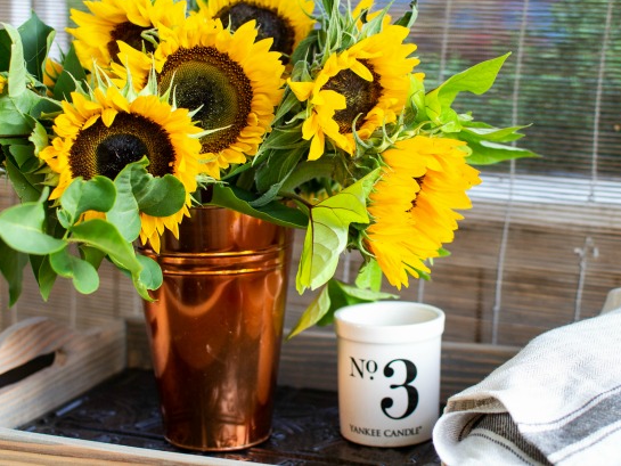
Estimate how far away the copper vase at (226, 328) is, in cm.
75.4
